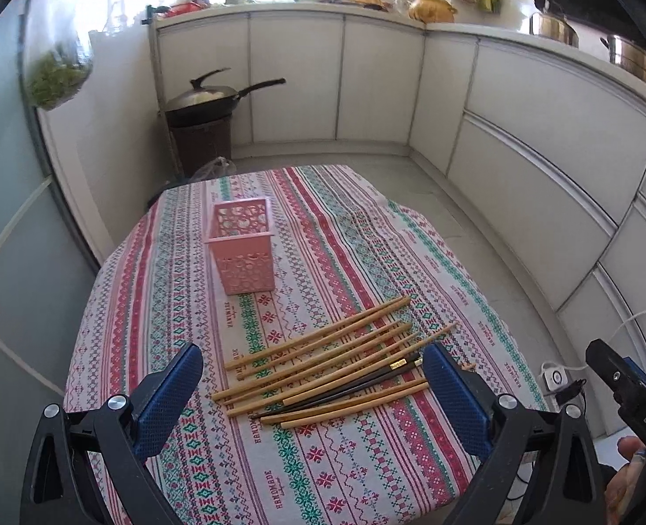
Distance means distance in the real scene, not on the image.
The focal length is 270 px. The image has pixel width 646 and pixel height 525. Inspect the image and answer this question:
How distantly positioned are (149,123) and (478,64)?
4.144 feet

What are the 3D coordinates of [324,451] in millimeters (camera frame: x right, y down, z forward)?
(3, 180, 215)

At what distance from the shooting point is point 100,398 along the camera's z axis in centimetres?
21.0

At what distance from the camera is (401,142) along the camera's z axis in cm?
131.9

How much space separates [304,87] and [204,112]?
1.626ft

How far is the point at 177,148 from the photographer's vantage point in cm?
88.7

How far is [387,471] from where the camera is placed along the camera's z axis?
198 millimetres

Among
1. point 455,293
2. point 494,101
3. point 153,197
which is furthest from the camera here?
point 153,197

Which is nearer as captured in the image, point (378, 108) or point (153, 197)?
point (153, 197)

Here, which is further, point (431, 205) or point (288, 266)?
point (431, 205)

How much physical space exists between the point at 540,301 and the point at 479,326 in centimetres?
57.1

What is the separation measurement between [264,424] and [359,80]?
1306 millimetres

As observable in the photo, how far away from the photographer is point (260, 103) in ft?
3.431

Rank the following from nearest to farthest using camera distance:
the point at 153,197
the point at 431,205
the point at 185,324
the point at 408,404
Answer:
1. the point at 408,404
2. the point at 185,324
3. the point at 153,197
4. the point at 431,205

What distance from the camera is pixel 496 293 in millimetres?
722

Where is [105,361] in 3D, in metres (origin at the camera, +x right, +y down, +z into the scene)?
(-0.277, 0.125, 0.246)

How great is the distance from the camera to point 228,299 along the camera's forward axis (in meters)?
0.339

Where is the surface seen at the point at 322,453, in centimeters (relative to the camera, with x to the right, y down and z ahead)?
(0.1, 18.2, 21.2)

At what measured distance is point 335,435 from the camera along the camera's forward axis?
0.744ft

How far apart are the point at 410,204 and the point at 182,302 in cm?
93.1

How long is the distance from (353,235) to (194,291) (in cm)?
26.1

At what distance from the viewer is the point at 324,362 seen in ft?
0.926

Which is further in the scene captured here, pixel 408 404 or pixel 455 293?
pixel 455 293
